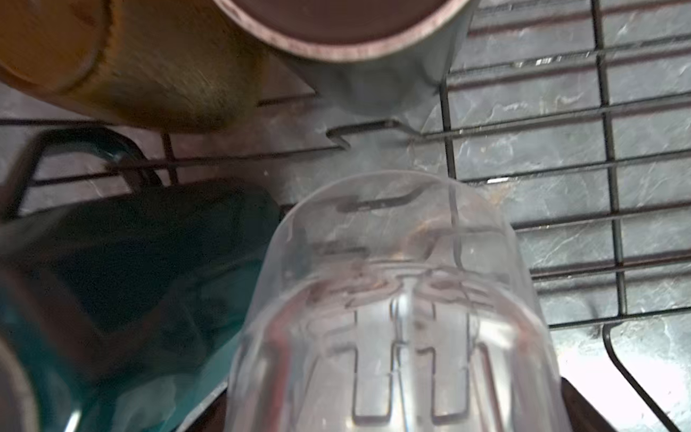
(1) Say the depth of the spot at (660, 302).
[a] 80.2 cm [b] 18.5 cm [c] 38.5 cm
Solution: b
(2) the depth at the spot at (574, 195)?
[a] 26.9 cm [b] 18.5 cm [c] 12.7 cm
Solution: b
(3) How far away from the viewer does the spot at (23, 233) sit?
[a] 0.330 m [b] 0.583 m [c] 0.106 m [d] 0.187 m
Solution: c
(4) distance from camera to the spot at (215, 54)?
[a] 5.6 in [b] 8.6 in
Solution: a
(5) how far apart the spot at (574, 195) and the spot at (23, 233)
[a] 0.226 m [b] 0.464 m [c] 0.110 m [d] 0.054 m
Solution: a
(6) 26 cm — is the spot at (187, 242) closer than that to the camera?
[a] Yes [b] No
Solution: a
